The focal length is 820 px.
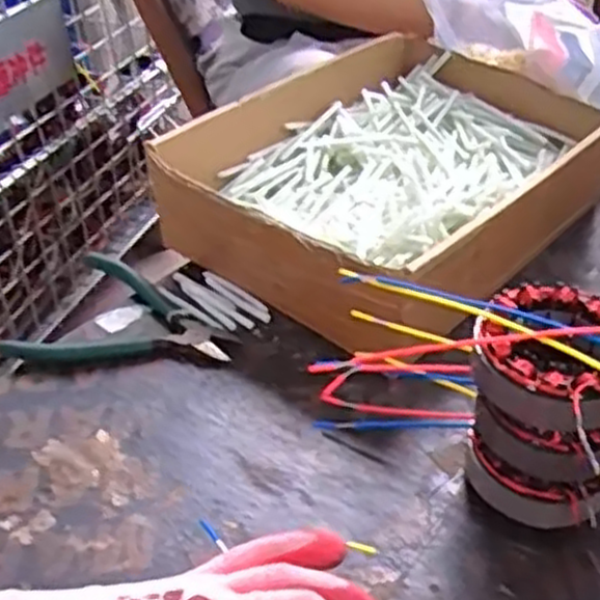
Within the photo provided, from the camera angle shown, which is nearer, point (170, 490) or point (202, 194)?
point (170, 490)

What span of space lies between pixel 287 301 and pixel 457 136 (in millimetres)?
231

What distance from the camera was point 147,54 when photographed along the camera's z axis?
1.366m

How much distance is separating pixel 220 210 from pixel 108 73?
0.853m

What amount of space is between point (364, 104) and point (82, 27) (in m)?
0.738

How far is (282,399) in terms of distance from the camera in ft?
1.773

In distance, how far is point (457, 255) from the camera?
519 millimetres

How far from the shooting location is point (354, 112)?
0.721 meters

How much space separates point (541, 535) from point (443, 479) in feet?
0.216

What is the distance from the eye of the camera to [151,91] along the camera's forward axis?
139.5 centimetres

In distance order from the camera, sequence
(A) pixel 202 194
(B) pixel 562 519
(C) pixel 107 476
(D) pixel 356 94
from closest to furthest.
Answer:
(B) pixel 562 519
(C) pixel 107 476
(A) pixel 202 194
(D) pixel 356 94

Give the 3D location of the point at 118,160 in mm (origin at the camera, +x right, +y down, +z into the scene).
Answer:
(-284, -223, 1353)

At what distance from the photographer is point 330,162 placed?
2.217 ft

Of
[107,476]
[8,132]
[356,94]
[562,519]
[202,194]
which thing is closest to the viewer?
[562,519]

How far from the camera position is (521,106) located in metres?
0.717

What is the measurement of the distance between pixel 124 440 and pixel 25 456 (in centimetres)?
5.6

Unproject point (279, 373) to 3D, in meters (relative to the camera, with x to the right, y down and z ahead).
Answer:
(-0.012, 0.049, 0.556)

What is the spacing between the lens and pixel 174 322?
58.2cm

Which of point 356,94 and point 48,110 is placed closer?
point 356,94

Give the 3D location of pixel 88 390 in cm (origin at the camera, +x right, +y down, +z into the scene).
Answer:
(-13.4, 5.8, 54.9)

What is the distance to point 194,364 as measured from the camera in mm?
560

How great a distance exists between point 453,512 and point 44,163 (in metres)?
0.906

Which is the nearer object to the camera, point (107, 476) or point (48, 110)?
point (107, 476)
